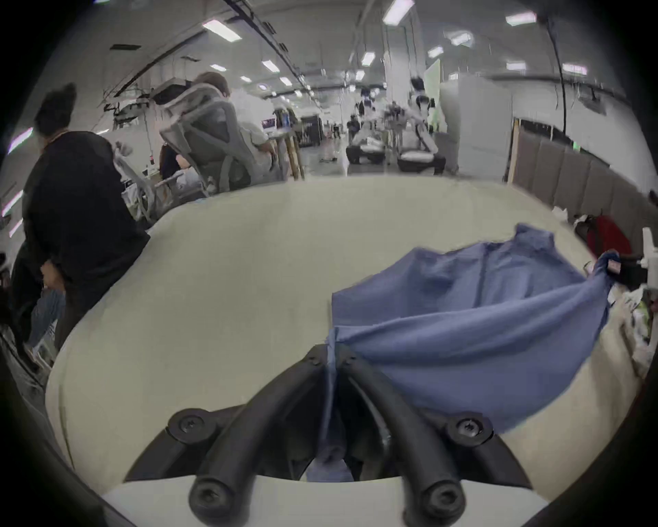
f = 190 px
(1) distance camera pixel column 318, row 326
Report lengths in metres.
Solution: 0.235 m, roughly.
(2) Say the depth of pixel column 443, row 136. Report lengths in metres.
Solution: That's 2.511 m.
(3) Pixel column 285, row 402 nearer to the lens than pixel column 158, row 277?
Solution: yes
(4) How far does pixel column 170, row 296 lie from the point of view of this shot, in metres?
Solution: Somewhere near 0.301 m.
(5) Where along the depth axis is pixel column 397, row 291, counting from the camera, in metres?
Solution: I'd say 0.228 m.
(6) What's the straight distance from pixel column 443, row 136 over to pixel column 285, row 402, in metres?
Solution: It comes to 3.857 m.
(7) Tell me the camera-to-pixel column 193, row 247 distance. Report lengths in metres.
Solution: About 0.446 m.
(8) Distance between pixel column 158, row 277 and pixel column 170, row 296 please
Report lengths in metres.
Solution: My estimate is 0.123 m.
